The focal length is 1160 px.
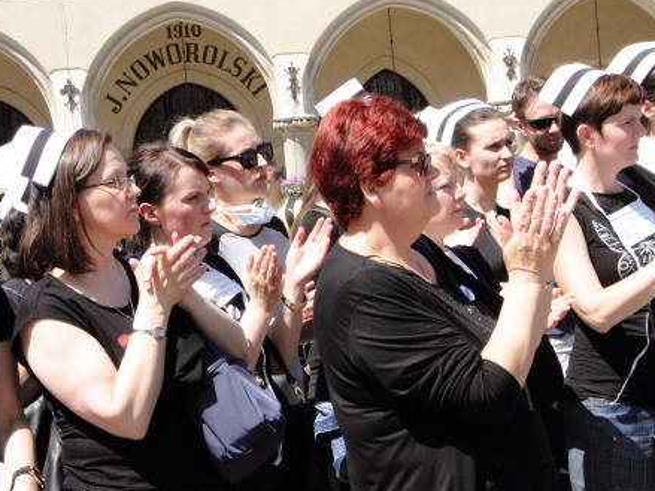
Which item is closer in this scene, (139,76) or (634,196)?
(634,196)

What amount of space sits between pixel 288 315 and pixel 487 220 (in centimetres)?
119

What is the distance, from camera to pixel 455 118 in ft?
16.8

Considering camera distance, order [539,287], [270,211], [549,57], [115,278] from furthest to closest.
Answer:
[549,57]
[270,211]
[115,278]
[539,287]

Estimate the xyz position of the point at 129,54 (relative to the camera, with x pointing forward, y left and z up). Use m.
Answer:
(21.66, 3.67, 3.53)

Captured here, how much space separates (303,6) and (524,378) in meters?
17.2

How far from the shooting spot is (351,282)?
2.81 m

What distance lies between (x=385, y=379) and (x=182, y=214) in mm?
1184

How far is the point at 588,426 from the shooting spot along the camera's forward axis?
3.65m

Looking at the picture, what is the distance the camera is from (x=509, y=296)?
9.10ft

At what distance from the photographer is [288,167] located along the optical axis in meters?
19.3

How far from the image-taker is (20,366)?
3.58 metres

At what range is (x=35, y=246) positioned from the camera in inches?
127

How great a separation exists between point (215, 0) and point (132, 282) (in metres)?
16.6

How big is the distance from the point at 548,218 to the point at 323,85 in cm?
1906

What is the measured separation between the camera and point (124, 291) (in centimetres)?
331

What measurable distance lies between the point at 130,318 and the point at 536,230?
1148 mm

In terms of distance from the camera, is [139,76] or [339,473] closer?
[339,473]

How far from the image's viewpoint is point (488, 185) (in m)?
5.02

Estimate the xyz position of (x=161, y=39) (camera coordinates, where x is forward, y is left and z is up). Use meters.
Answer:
(21.76, 3.07, 3.82)

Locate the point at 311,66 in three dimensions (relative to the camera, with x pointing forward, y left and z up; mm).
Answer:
(19352, 271, 2964)

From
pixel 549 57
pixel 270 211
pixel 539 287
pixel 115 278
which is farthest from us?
pixel 549 57

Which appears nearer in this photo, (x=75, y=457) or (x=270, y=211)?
(x=75, y=457)
